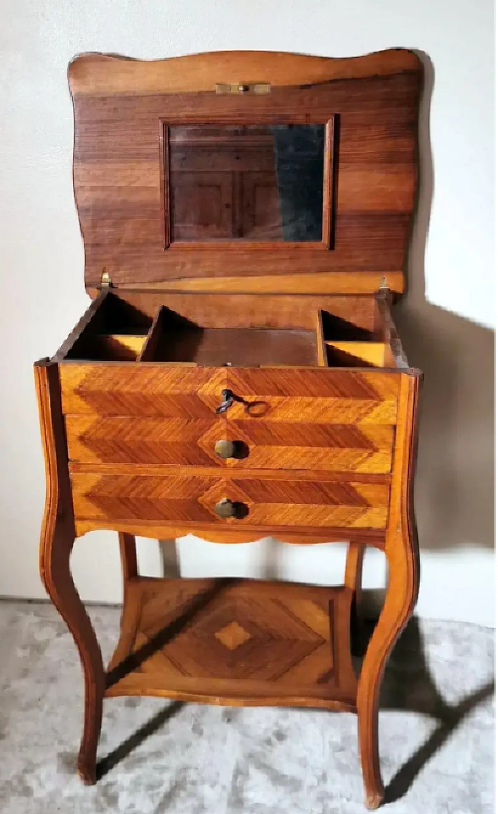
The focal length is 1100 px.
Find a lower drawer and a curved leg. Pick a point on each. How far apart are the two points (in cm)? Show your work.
Lower drawer: pixel (229, 501), depth ≈ 133.7 cm
Curved leg: pixel (395, 592), depth ≈ 135.9 cm
Difference across the image ≈ 23.3 cm
Depth difference = 135.9 - 133.7 = 2.2 cm
Straight-line distance = sqrt(difference across the image^2 + depth difference^2) = sqrt(23.3^2 + 2.2^2) = 23.4 cm
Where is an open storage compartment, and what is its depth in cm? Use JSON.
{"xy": [236, 338], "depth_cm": 149.2}
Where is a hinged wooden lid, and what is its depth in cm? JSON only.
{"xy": [254, 105], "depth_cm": 144.2}
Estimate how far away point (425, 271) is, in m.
1.534
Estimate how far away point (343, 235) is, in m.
1.495
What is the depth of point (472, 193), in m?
1.485
